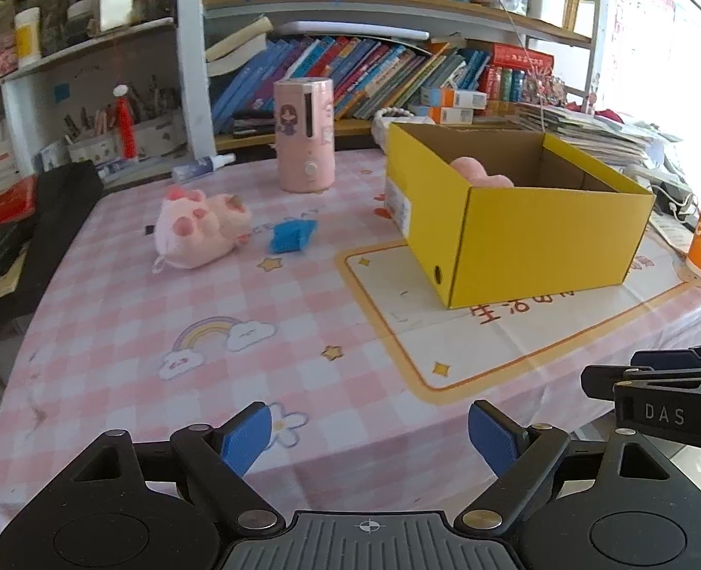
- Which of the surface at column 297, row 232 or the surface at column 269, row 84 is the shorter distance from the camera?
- It's the surface at column 297, row 232.
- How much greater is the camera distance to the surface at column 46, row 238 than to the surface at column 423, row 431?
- My estimate is 18.1 centimeters.
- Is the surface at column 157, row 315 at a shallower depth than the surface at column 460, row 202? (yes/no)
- no
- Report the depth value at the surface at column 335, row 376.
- Maybe 27.6 centimeters.
